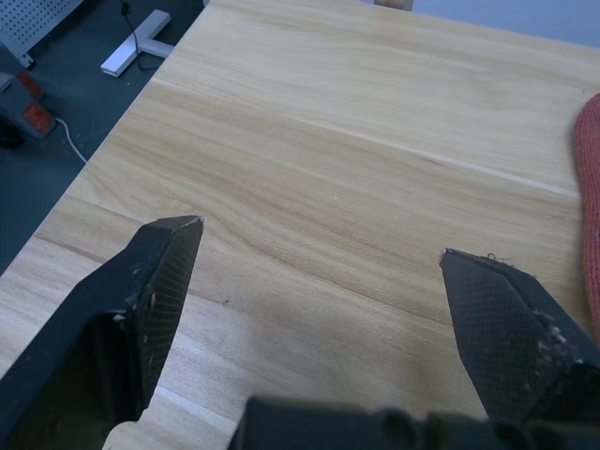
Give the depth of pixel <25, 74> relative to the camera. 103.7 cm
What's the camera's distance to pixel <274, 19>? 24.4 cm
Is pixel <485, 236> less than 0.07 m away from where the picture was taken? no
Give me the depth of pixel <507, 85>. 19.7 cm
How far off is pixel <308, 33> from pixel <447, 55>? 8.5 cm
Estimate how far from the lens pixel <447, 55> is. 21.4 cm
